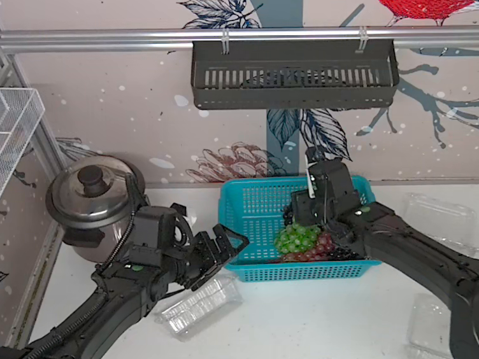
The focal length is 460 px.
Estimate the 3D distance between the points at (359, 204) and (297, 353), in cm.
35.2
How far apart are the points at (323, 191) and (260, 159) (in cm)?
48.6
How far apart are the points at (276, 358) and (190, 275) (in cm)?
27.8
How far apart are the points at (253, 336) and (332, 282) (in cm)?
21.0
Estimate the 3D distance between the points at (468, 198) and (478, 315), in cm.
74.3
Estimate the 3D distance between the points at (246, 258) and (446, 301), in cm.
56.5
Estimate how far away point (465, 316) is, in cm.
54.4
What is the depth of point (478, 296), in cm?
53.9
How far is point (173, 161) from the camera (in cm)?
123.9
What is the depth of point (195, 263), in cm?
77.8
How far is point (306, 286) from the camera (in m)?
1.024
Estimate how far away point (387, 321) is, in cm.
97.5
